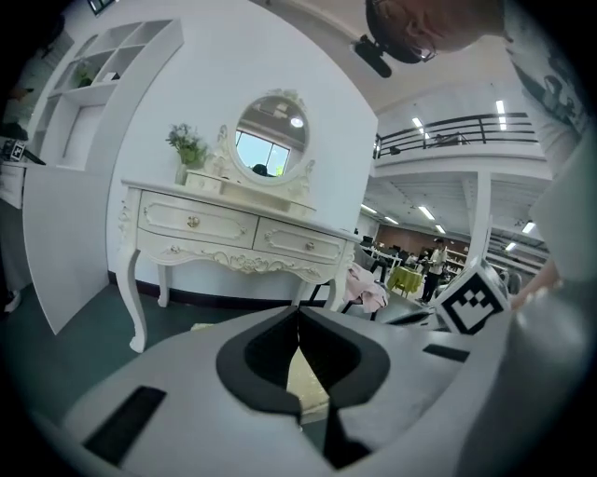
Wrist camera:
camera to the spot at (384,170) distance pls
Answer: Estimated at 2723 millimetres.
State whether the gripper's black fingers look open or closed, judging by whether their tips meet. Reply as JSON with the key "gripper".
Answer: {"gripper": "closed"}
closer to camera: the table at (233,233) or the spot at (358,335)?
Answer: Going with the spot at (358,335).
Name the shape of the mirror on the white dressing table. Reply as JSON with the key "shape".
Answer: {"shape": "oval"}
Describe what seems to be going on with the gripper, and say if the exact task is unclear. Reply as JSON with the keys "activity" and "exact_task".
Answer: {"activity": "a gripper is facing a white dressing table while a person leans in close beside it", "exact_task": "unclear"}
How far is the spot at (242,320) from where the picture was taken?
Answer: Roughly 83 millimetres.
